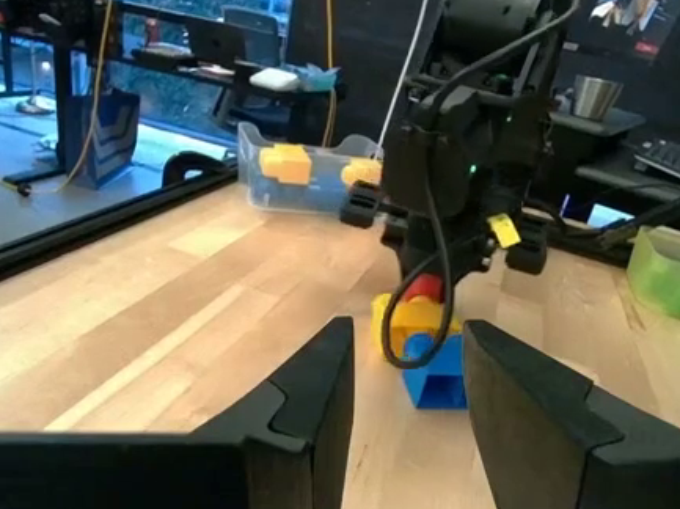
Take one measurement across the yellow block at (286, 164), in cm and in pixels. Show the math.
Actual span ≈ 6.3 cm
Edges: (259, 164), (311, 164)
Apparent span = 311 - 259 = 52 px
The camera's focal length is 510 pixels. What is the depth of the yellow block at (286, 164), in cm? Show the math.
Depth = focal length × actual span / apparent span = 510 × 6.3 / 52 = 61.8 cm
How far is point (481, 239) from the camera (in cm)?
38.8
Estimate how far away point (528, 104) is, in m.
0.33
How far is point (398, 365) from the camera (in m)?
0.37
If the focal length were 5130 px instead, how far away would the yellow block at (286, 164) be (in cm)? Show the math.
Depth = focal length × actual span / apparent span = 5130 × 6.3 / 52 = 621.5 cm
